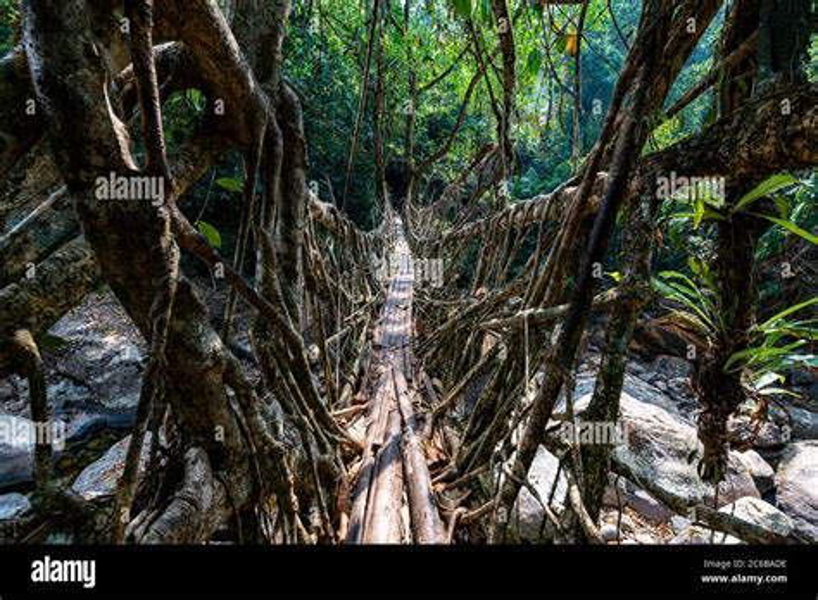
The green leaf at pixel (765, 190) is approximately 0.07 m in width.
